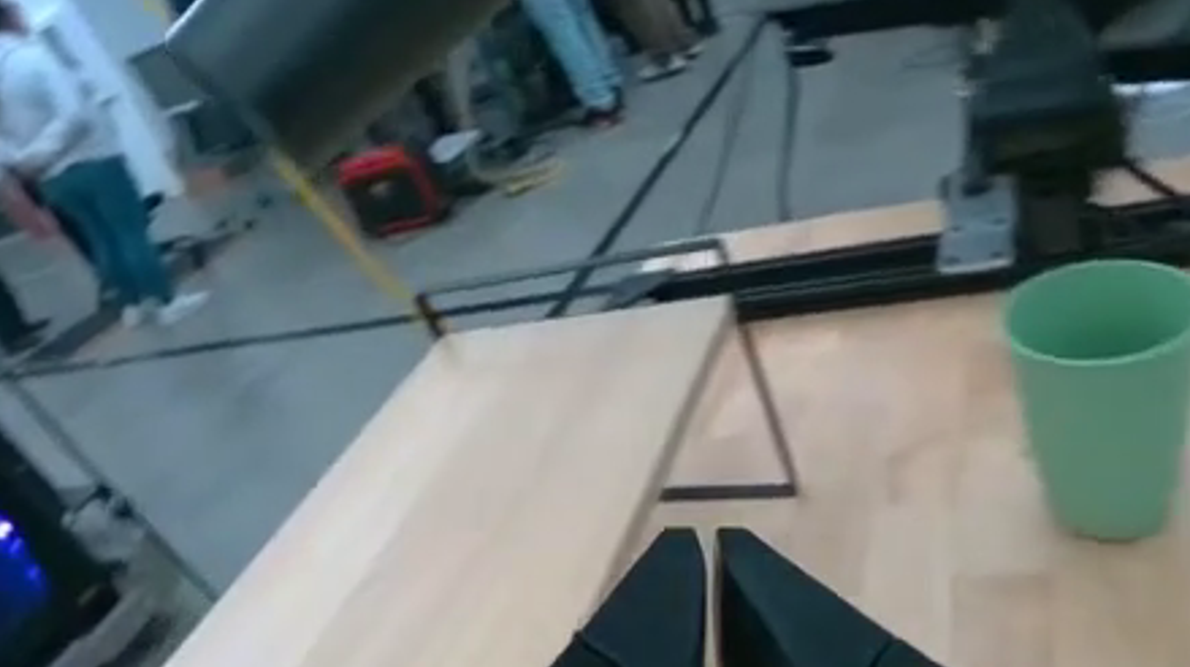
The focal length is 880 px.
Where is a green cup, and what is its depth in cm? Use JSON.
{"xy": [1104, 318], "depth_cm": 43.0}
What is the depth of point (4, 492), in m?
1.921
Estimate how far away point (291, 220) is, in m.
5.045
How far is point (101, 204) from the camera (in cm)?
397.7
